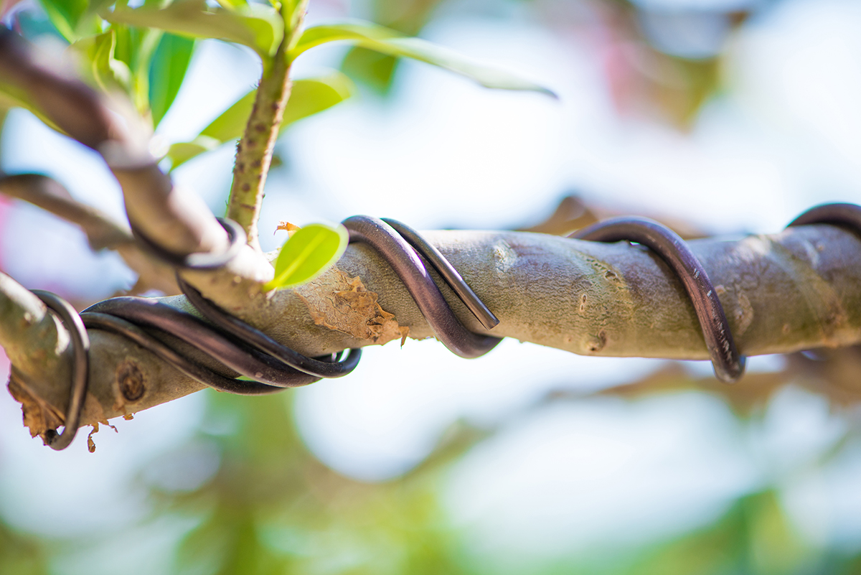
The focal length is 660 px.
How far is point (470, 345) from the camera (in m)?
0.12
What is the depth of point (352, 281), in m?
0.11
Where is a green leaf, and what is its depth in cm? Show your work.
Location: (410, 50)
Edges: (307, 29), (555, 96)
Apparent size = sqrt((555 - 307)**2 + (96 - 29)**2) = 257 px
Real size ~ 4.5 cm
Depth = focal length * real size / apparent size = 660 * 4.5 / 257 = 11.6 cm
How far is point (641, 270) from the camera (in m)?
0.13
